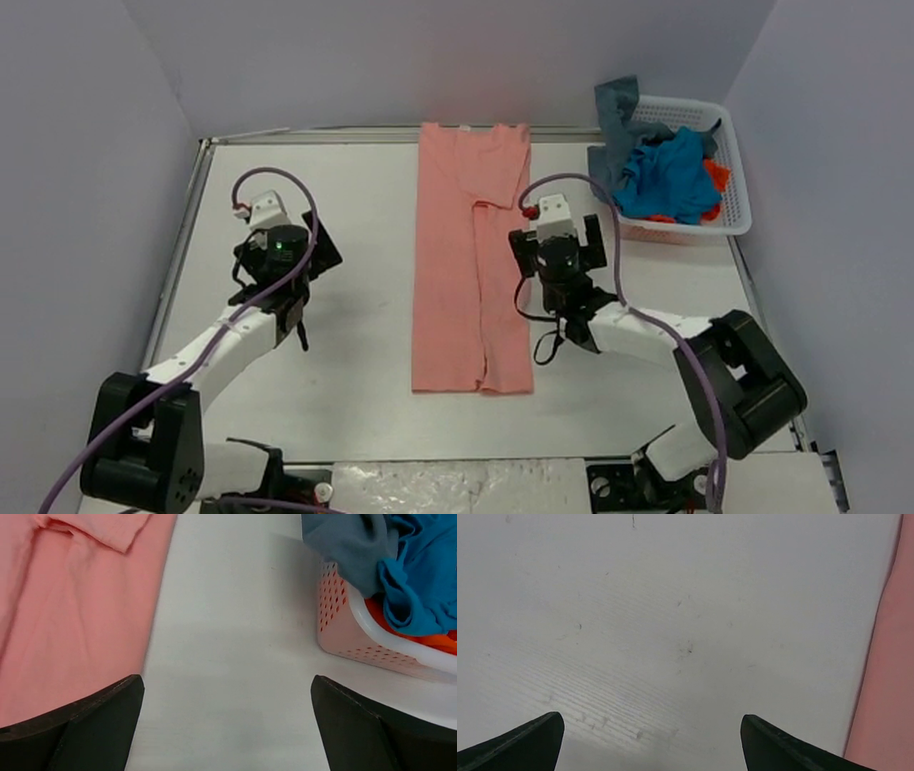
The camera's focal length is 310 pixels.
Along where the gripper points, the separation between its tips and the shirt at x=898, y=672 is 0.12 metres.
Centering the tool tip on the shirt at x=898, y=672 calls for a sideways translation of 0.24 metres to the right.
